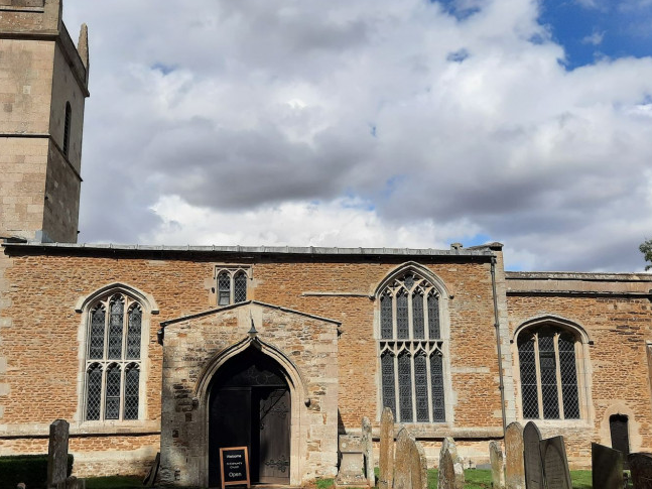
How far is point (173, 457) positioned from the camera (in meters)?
14.8

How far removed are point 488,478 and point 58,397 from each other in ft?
35.8

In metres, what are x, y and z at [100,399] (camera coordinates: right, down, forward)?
(-5.90, 4.06, 17.14)

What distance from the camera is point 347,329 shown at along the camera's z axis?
60.3 ft

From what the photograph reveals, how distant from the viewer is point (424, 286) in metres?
19.3

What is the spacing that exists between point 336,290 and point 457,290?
3537 millimetres

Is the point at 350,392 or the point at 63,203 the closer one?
the point at 350,392

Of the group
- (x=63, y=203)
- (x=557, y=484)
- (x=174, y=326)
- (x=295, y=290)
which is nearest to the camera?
(x=557, y=484)

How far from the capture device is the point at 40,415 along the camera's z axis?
16.6m

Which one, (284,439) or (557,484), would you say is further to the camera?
(284,439)

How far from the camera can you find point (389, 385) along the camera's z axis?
60.7ft

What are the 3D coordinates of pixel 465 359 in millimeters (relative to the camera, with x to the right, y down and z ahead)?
(3882, 3220, 18804)

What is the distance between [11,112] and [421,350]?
1489cm

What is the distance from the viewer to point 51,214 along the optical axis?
2119 centimetres

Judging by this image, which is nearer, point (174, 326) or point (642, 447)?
point (174, 326)

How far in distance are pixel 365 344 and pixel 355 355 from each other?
1.39 ft

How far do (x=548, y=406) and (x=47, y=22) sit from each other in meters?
19.9

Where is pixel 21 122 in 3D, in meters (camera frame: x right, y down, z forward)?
(-9.82, -3.92, 20.85)

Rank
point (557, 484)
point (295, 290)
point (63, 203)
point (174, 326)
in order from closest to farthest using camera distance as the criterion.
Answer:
point (557, 484) < point (174, 326) < point (295, 290) < point (63, 203)

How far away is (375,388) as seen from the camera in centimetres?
1823

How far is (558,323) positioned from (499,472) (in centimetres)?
645

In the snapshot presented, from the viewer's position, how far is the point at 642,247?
36.0 meters

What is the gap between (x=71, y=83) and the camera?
23.8 metres
